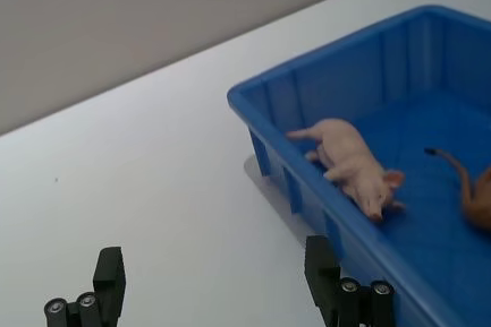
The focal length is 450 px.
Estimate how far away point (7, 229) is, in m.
0.358
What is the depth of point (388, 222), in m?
0.263
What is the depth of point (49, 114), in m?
0.522
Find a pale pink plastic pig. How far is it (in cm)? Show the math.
Position in the image: (343, 152)
Edges: (313, 126), (398, 208)
Span in the image = sqrt((398 - 313)^2 + (208 - 126)^2) = 118 px
Real span ≈ 7.3 cm
Depth = focal length * real span / span in the image = 450 * 7.3 / 118 = 27.8 cm
